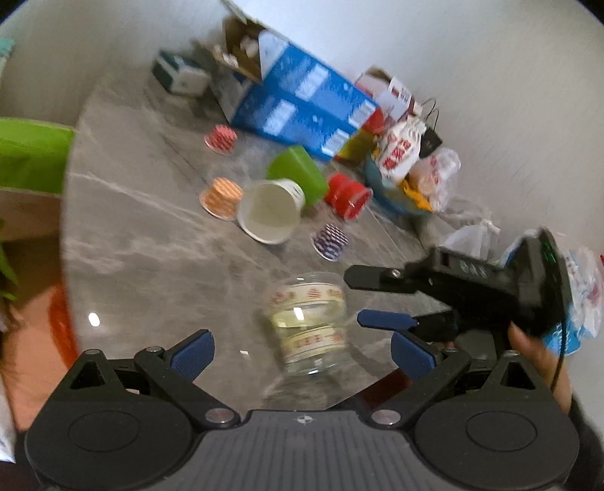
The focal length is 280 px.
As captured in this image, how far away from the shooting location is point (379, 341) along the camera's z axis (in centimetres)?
34.6

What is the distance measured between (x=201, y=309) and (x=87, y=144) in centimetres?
26.0

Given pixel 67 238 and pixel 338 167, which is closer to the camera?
pixel 67 238

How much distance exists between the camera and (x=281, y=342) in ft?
0.77

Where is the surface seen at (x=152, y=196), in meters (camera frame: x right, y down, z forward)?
(-0.164, -0.075, 0.270)

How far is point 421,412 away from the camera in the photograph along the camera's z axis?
0.06m

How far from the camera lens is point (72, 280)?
164 millimetres

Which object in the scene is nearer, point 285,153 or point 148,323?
point 148,323

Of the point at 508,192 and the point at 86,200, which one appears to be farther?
the point at 508,192

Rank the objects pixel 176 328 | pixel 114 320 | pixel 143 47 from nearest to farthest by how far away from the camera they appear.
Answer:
pixel 114 320, pixel 176 328, pixel 143 47

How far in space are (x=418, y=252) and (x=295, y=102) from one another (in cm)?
46.4

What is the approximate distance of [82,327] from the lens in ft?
0.50

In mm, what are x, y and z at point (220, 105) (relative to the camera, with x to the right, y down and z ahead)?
(-184, -358, 538)

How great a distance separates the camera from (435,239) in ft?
2.26

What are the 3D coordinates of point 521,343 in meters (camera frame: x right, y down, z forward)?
(0.158, 0.056, 0.151)

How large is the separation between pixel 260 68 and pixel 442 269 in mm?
498

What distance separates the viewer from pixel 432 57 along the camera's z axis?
80.4 cm

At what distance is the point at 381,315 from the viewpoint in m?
0.27

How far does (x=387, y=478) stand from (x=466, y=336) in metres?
0.17

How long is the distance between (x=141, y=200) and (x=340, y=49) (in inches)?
31.34

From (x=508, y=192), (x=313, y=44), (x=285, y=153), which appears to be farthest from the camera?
(x=508, y=192)

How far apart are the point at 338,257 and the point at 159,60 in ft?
1.97

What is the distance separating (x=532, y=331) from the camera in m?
0.15
